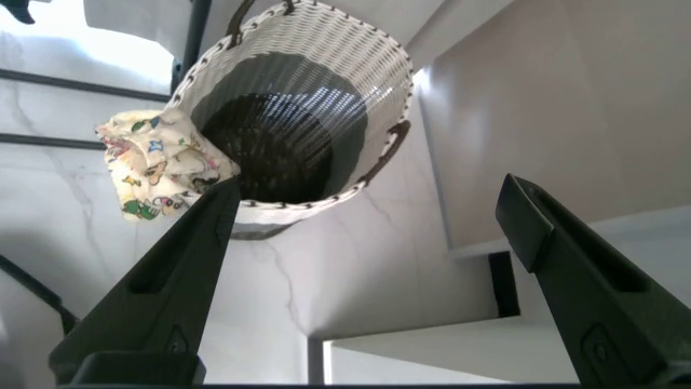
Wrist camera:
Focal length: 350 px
### Could you tell me how far apart pixel (227, 322) and pixel (130, 138) really are?
A. 1.07 metres
B. 0.57 metres
C. 3.75 metres
D. 2.00 metres
B

### Find the distance between pixel (679, 180) and the camera.
A. 0.54 metres
B. 0.39 metres
C. 0.76 metres
C

### Any idea how far pixel (679, 180) is from pixel (444, 199)?
A. 1.35 metres
B. 0.63 metres
B

### Looking from the camera, how much further away is pixel (444, 199) than pixel (130, 138)?
A. 1.41 metres
B. 0.89 metres
B

### Pixel (311, 263) farther than pixel (249, 369) by?
A. 0.07 metres
B. 0.52 metres
C. 0.14 metres
D. 0.27 metres
C

### How far away from the viewer does pixel (637, 44) sit?
A. 2.19 metres
B. 1.34 metres
C. 3.58 metres
D. 0.82 metres
D

